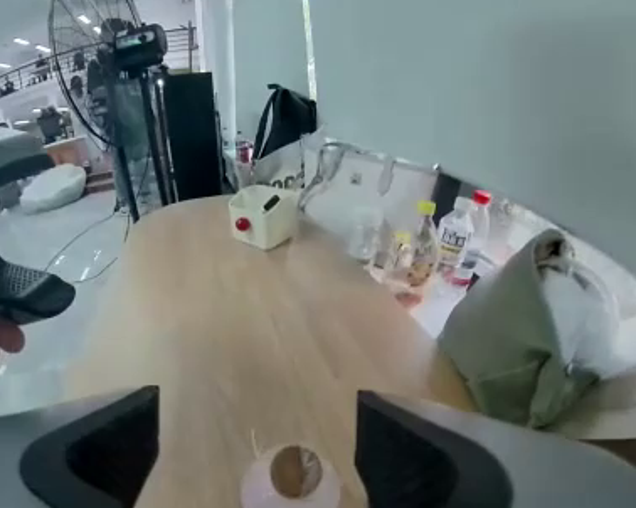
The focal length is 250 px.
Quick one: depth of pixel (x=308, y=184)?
From the viewpoint of this photo, pixel (x=308, y=184) is 77.7 cm away.
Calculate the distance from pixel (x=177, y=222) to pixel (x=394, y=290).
Measured point to point, pixel (x=177, y=222) and pixel (x=394, y=290) are 61.8 cm apart.
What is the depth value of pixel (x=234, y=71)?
Pixel (x=234, y=71) is at a depth of 248.1 cm.
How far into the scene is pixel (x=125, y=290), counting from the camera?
The z-distance from the camera to pixel (x=125, y=290) is 39.3 cm.
